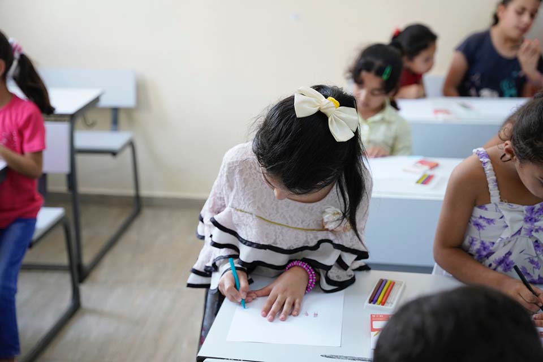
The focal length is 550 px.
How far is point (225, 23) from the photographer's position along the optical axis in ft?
9.69

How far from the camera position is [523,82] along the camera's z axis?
282 centimetres

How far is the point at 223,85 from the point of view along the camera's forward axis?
121 inches

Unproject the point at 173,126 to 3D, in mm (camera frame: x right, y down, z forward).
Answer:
(-564, -314, 3182)

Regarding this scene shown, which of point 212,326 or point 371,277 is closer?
point 212,326

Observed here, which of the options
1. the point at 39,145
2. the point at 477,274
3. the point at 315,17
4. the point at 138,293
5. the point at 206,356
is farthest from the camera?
the point at 315,17

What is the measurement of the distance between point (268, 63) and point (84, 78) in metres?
1.02

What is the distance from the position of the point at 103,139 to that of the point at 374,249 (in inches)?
68.5

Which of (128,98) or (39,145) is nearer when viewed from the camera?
(39,145)

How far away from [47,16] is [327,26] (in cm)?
152

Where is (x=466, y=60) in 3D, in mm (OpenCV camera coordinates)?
(992, -610, 2811)

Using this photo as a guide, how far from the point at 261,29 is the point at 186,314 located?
1.54 metres

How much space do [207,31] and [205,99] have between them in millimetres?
375

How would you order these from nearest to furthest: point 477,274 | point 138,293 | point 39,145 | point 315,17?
point 477,274 → point 39,145 → point 138,293 → point 315,17

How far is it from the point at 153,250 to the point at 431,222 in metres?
1.60

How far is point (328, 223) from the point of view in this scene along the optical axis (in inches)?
49.3

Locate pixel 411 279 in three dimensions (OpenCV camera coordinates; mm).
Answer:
(331, 234, 1310)

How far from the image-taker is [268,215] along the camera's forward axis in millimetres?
1271

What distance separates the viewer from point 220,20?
2.95m

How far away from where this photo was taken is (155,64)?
3.06 meters

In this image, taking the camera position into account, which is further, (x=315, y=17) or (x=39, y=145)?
(x=315, y=17)

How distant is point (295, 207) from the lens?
1.26 metres

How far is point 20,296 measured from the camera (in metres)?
2.39
